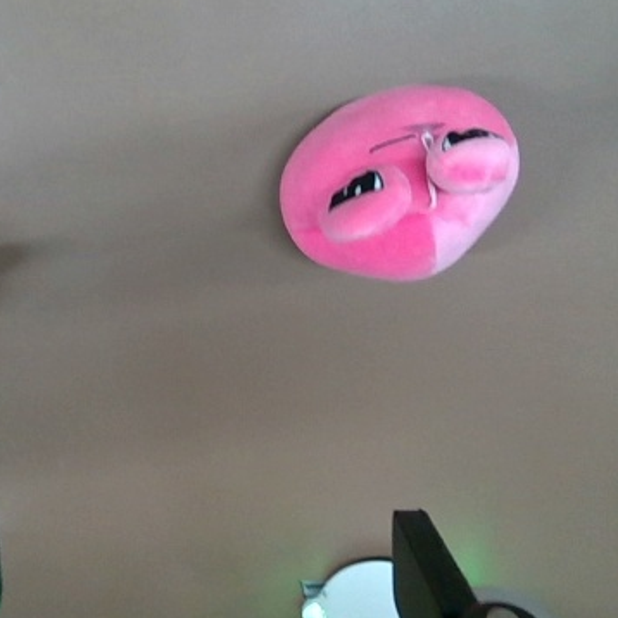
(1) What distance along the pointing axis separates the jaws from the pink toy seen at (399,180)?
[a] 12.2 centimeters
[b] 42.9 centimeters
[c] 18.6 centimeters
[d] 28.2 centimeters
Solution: d
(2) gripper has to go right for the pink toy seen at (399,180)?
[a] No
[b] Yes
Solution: b
